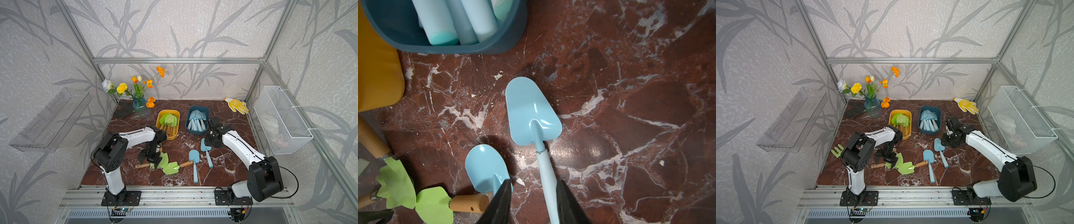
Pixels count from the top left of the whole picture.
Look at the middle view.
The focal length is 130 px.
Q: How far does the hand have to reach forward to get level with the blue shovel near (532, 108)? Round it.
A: Still 9 cm.
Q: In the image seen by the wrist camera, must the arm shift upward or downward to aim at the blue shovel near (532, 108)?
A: Up, in its own frame.
